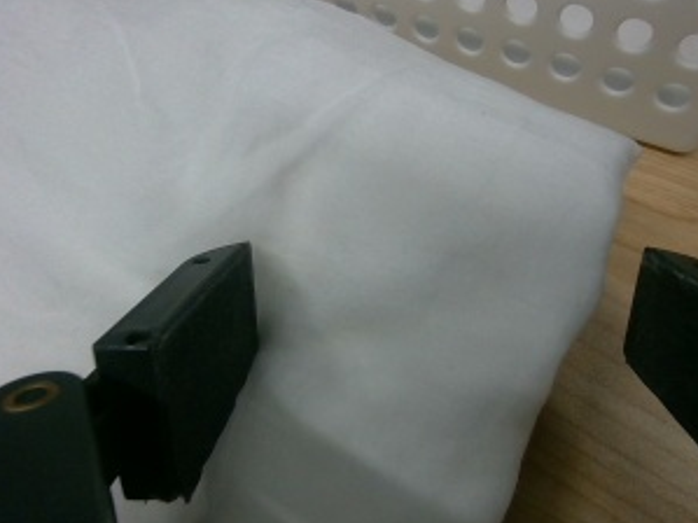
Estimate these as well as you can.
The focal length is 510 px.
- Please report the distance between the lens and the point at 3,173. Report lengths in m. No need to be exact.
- The point at 3,173 lies at roughly 0.16 m from the camera.
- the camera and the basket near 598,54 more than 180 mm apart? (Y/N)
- N
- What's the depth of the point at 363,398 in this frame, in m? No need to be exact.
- The point at 363,398 is at a depth of 0.10 m.
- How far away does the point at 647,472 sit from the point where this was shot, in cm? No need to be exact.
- Measured from the camera, the point at 647,472 is 11 cm away.
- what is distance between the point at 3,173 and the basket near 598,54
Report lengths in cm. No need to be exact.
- From the point at 3,173 to the basket near 598,54 it is 18 cm.
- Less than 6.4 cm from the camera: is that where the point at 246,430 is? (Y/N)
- N
